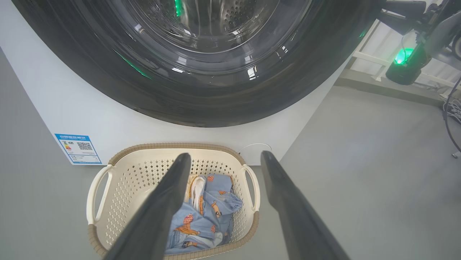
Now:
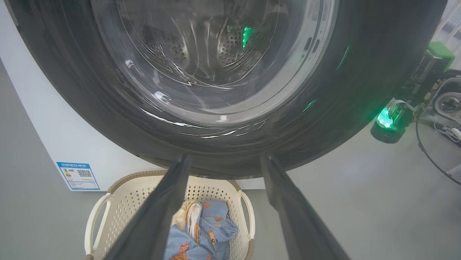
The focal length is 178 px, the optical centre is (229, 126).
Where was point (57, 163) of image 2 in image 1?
[55, 135]
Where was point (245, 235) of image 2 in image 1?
[250, 208]
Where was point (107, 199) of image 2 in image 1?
[108, 170]
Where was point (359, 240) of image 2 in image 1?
[361, 216]
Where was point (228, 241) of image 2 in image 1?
[232, 213]
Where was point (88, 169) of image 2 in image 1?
[88, 142]
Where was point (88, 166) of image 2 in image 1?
[87, 138]
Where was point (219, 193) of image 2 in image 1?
[223, 168]
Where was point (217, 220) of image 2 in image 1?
[221, 194]
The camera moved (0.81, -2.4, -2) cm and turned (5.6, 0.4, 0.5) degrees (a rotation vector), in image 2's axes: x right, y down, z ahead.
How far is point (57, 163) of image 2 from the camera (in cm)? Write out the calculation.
In image 1: (55, 135)
Lens distortion: too large to triangulate
Estimated depth ~ 37.8 cm
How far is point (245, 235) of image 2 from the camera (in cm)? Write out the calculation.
In image 1: (250, 208)
Lens distortion: small
Corrected for the turn = (250, 208) rotated by (-5.6, -0.4, -0.5) degrees = (251, 230)
Disparity in x = 251 - 245 = 6 px, too small to triangulate
Estimated depth ~ 36.5 cm
